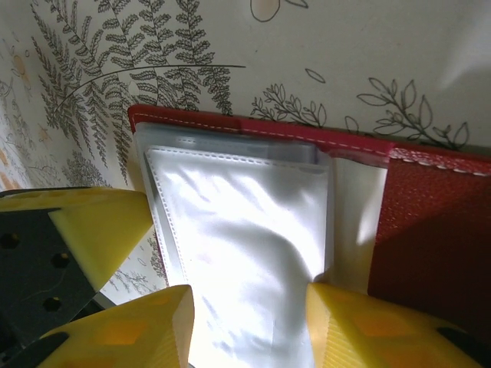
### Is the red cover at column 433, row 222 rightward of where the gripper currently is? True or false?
true

